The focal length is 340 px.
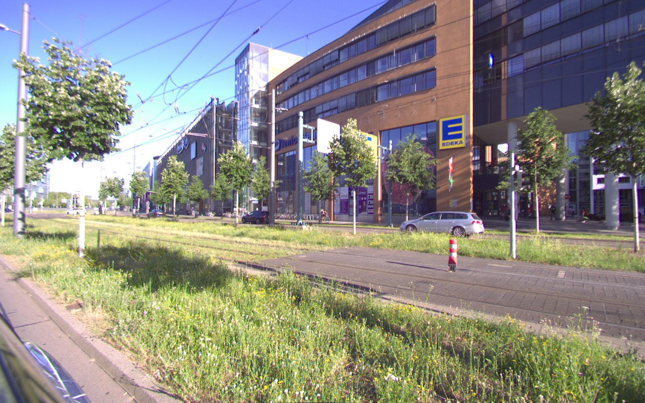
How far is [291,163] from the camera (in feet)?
193

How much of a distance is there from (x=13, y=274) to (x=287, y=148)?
156ft

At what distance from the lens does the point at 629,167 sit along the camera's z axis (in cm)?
1172

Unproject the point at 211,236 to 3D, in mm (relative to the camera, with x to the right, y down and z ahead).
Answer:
(-6295, 2064, 19856)

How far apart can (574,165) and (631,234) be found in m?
5.91

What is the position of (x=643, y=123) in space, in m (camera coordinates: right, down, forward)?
(10.81, -2.49, 11.10)

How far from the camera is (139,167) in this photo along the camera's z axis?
41.0 m

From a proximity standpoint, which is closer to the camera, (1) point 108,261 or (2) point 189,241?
(1) point 108,261

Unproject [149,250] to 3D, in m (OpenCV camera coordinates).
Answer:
(-5.88, 1.71, 11.71)

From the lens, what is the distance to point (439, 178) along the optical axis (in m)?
33.5

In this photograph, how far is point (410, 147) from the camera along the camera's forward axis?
28644 mm

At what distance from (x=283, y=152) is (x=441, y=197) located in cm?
2842

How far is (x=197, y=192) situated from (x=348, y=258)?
49.7 metres

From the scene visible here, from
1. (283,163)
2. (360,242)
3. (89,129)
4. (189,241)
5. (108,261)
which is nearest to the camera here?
(89,129)

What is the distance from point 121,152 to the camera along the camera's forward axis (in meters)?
9.70

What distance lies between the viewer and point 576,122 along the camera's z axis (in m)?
32.7

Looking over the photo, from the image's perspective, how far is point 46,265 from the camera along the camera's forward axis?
26.0ft

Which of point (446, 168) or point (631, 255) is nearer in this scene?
point (631, 255)

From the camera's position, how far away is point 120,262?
8.90m

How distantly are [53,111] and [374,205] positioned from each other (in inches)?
1321

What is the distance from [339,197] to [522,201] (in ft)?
69.0

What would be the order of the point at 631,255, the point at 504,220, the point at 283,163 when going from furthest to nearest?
the point at 283,163 > the point at 504,220 > the point at 631,255

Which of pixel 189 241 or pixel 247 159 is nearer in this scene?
pixel 189 241
